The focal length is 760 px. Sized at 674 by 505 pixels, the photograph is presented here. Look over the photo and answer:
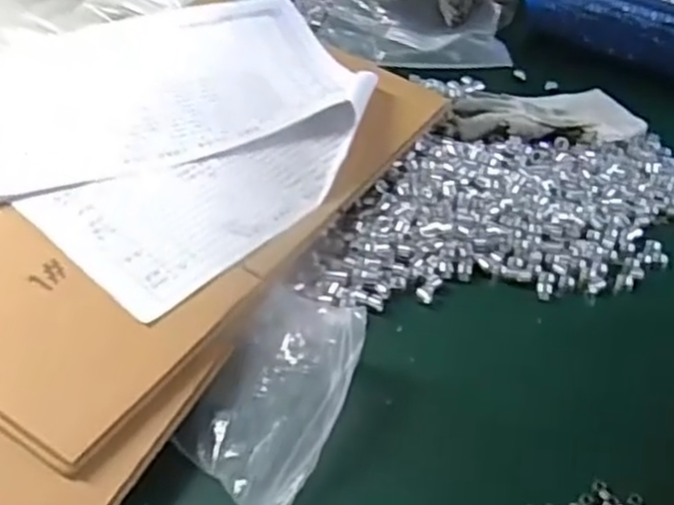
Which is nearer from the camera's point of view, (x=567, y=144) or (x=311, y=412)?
(x=311, y=412)

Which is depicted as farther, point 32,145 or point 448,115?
point 448,115

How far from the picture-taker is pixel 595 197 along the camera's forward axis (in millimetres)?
635

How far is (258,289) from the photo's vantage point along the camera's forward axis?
538mm

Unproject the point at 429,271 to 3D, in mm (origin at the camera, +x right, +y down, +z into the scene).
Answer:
(74, 15, 588)

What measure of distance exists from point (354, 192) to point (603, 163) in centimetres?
23.5

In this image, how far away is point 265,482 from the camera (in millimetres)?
468

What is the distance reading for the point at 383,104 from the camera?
2.134 ft

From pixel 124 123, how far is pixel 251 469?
314 millimetres

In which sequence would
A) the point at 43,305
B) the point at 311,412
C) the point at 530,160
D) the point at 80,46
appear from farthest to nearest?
the point at 80,46 > the point at 530,160 > the point at 43,305 > the point at 311,412

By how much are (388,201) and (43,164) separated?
0.263 metres

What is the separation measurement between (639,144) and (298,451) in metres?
0.443

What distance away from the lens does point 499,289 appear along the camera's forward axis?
0.580 meters

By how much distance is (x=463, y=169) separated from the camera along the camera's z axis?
63.7cm

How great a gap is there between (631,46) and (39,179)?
59.2 cm

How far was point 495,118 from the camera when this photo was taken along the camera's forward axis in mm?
668

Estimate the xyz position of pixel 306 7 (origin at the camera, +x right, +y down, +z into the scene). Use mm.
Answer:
(-32, -269, 835)

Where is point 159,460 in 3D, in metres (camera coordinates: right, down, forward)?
(-0.106, 0.126, 0.480)

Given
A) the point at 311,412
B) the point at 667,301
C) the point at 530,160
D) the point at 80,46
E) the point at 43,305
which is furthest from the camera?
the point at 80,46

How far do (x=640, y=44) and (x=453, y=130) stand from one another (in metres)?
0.264

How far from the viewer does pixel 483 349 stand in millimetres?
548

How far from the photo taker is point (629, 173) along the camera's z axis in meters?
0.660

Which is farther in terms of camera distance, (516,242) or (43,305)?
(516,242)
